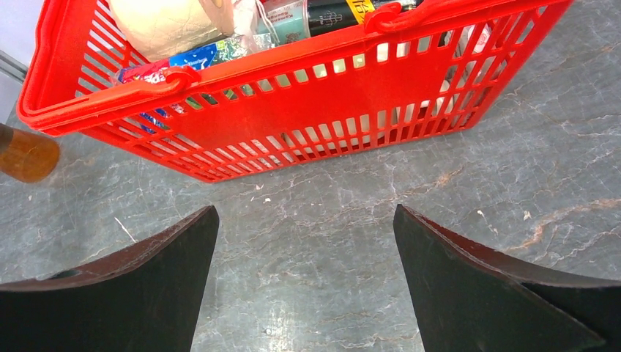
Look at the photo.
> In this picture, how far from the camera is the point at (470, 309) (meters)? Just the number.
0.080
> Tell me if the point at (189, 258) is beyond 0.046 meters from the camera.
yes
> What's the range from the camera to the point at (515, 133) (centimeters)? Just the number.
38.9
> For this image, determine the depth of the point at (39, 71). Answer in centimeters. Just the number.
26.9
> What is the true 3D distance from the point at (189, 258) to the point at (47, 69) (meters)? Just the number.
0.277
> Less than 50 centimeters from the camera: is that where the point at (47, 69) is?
yes
